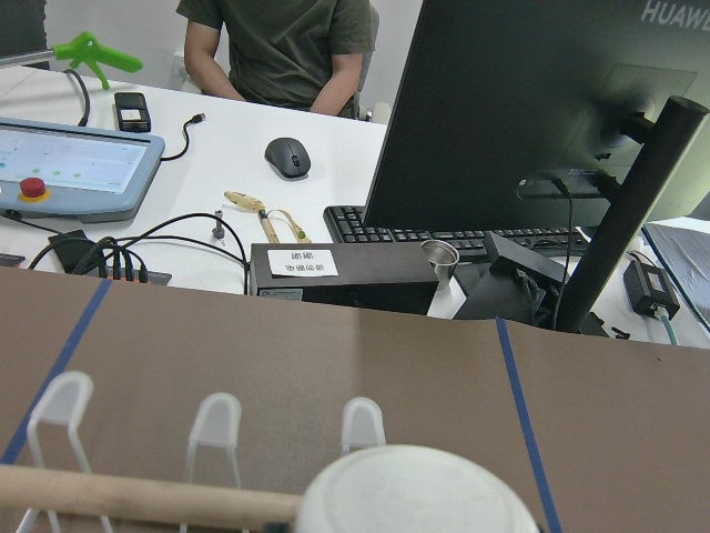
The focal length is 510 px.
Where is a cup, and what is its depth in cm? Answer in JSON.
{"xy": [439, 252], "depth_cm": 73.1}
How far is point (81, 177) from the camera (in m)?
0.74
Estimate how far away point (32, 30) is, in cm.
121.2
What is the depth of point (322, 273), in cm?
61.6
